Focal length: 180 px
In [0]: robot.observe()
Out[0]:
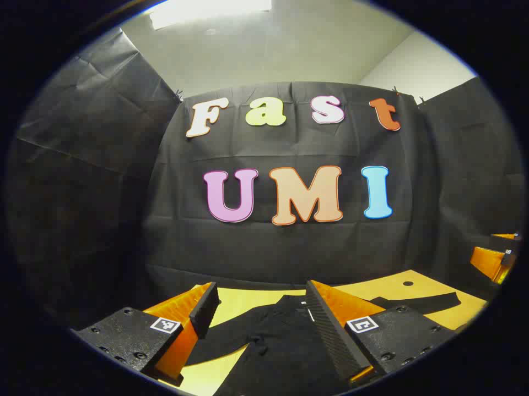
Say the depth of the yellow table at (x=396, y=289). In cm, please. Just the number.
45.9

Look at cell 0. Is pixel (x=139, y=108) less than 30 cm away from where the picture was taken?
No

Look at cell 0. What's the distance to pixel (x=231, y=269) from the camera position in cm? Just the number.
80.6

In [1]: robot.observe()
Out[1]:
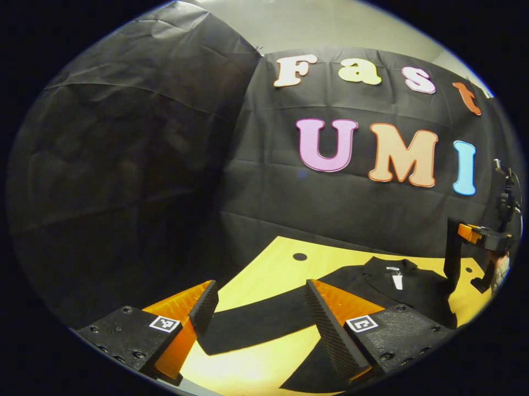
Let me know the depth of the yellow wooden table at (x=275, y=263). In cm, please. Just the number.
51.2

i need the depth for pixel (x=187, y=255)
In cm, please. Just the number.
71.7

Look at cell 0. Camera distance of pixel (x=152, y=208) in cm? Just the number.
88.1

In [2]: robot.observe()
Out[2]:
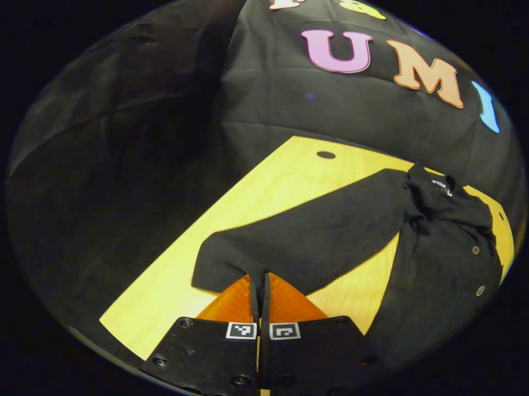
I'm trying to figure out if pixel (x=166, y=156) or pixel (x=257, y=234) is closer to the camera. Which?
pixel (x=257, y=234)

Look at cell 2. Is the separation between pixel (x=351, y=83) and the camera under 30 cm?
No

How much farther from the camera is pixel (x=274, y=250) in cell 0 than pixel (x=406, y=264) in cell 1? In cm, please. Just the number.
36.8

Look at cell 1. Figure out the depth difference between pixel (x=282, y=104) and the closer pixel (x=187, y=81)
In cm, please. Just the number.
40.0

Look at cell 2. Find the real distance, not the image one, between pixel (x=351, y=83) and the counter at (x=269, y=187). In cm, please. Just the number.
61.3

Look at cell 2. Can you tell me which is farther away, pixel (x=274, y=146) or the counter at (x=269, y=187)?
pixel (x=274, y=146)

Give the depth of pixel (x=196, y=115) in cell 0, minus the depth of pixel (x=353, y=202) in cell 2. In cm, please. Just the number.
75.7

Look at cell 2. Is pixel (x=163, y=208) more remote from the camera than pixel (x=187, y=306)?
Yes

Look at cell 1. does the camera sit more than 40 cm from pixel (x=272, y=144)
Yes

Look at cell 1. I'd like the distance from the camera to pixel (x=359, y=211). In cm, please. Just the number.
71.3

